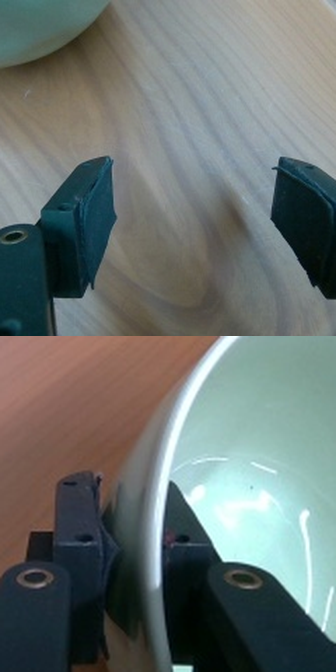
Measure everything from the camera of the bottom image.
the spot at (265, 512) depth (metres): 0.169
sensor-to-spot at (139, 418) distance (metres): 0.170
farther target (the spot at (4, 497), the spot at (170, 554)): spot at (4, 497)
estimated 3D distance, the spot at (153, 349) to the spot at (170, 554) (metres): 0.124
